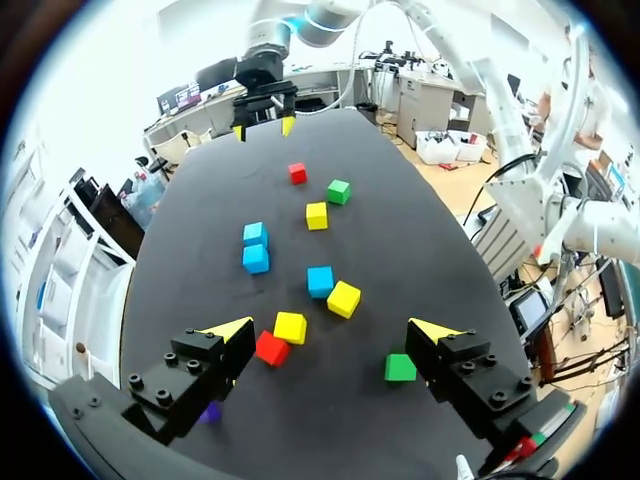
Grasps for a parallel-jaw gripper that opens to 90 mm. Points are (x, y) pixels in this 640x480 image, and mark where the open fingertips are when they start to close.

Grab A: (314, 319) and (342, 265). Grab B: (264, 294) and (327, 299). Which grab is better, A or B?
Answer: A

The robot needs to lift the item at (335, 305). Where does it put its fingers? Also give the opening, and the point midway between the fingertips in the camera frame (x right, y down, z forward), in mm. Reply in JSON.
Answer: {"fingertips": [[318, 311], [343, 278]], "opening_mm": 56, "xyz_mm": [2, 65, 267]}

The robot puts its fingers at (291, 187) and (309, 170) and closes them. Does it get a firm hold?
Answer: Yes

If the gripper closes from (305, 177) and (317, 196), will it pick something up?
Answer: No

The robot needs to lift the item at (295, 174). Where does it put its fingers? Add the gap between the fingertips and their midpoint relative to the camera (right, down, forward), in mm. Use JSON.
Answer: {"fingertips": [[286, 180], [309, 173]], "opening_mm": 50, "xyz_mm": [-66, -142, 423]}

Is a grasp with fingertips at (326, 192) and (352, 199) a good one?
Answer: Yes

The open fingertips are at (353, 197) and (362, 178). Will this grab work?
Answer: No

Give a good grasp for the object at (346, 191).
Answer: [[326, 194], [352, 198]]

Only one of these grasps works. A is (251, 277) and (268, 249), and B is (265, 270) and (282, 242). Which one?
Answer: A

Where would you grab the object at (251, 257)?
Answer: [[236, 266], [282, 261]]

